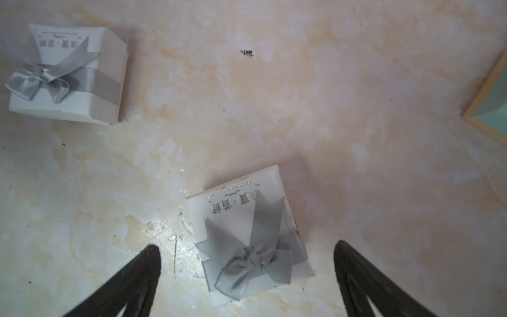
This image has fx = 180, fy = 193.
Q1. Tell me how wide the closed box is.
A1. roughly 0.072 m

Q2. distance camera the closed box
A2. roughly 0.131 m

